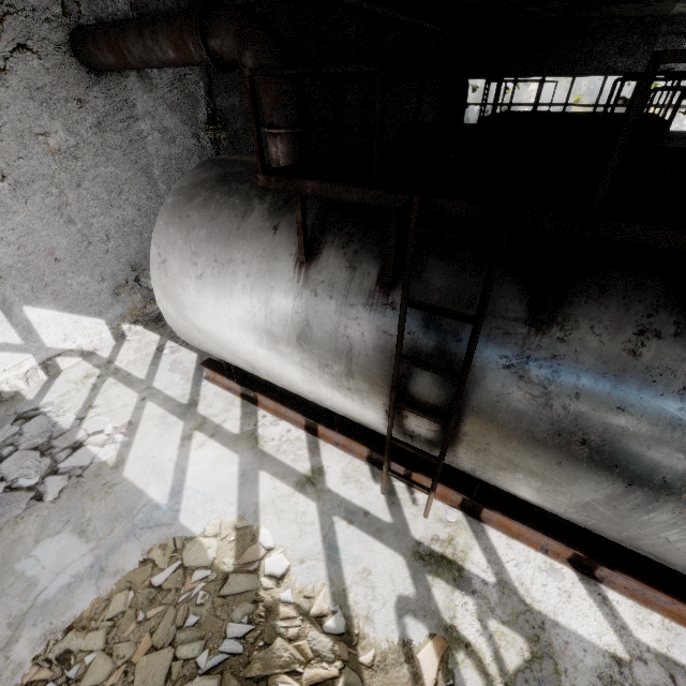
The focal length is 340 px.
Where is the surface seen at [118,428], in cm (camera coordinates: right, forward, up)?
(-380, 581, -144)

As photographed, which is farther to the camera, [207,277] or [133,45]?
[133,45]

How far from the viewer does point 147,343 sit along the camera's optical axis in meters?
7.76

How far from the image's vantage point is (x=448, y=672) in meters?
3.35

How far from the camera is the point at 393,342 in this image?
342cm

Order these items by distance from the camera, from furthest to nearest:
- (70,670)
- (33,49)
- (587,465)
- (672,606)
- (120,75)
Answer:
1. (120,75)
2. (33,49)
3. (672,606)
4. (70,670)
5. (587,465)

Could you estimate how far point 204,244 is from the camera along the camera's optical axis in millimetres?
4543

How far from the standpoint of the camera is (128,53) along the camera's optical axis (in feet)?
16.8

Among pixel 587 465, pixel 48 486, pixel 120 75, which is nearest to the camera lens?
pixel 587 465

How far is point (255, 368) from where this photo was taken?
505 cm

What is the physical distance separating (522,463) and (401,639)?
225cm

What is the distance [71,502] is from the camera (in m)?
4.78

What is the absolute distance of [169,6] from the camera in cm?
671

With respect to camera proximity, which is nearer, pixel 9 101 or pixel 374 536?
pixel 374 536

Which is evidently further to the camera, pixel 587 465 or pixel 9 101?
pixel 9 101

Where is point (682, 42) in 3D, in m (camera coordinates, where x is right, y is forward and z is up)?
(14.19, 14.35, 12.58)

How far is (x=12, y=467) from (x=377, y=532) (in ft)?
17.9

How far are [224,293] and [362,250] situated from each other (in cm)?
198

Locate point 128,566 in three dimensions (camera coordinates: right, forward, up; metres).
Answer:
(-2.59, 4.13, -2.69)

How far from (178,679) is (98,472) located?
3.22m

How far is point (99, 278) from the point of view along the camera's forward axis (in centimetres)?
712

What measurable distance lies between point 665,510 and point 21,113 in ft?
31.1

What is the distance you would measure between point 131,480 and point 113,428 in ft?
4.09
